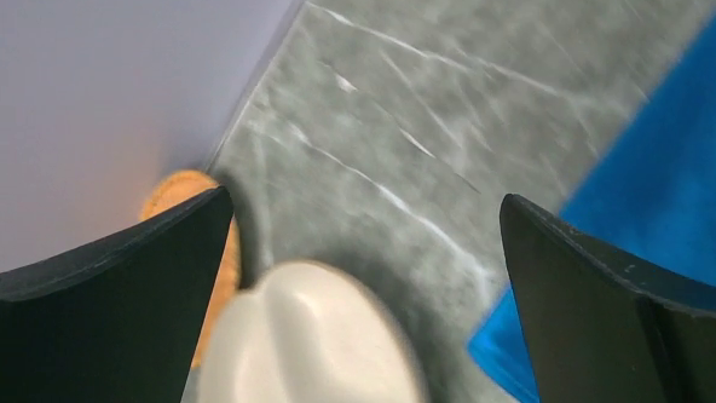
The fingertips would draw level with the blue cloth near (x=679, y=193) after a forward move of 1.8 inches.
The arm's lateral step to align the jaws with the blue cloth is 5.8 inches to the right.
